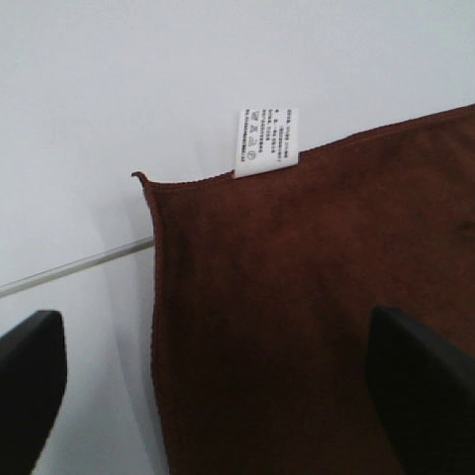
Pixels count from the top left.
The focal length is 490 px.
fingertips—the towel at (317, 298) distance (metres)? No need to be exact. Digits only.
0.08
